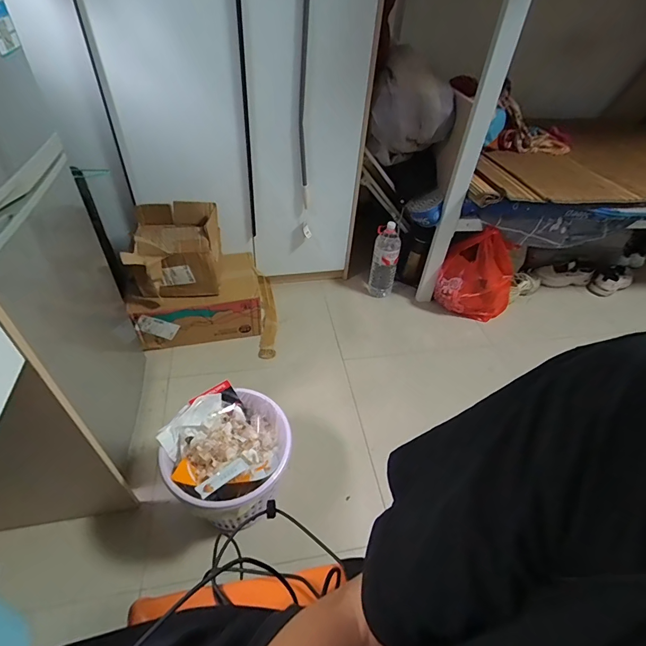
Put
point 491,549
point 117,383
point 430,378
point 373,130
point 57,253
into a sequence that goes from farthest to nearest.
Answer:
1. point 430,378
2. point 373,130
3. point 117,383
4. point 57,253
5. point 491,549

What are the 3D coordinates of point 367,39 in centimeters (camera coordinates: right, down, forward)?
(12.5, -79.1, 105.5)

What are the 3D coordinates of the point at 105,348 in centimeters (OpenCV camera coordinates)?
(-66.3, 7.8, 115.1)

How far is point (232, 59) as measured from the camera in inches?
41.35

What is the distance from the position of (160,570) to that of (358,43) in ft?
4.822

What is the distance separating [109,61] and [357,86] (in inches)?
27.34

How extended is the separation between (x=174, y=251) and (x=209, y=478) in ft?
2.264

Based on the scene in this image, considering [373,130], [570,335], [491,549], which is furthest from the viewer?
[570,335]

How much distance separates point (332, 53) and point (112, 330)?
41.69 inches

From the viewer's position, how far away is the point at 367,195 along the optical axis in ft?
5.189

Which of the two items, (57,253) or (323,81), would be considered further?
(323,81)

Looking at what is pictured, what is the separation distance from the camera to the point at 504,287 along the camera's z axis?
1625 mm

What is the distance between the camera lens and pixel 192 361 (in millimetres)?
1323

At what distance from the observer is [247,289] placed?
1.364m

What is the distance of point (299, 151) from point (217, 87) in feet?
0.996

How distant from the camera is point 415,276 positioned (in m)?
1.712

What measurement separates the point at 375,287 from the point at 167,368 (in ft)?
3.011

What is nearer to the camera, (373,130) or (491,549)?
(491,549)

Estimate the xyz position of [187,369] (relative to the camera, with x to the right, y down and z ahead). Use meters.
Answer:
(-0.467, 0.162, 1.304)

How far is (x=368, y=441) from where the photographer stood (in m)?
1.170

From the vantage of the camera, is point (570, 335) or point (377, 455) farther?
point (570, 335)

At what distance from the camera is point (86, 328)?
110.7cm

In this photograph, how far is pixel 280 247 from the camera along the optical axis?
151.9cm
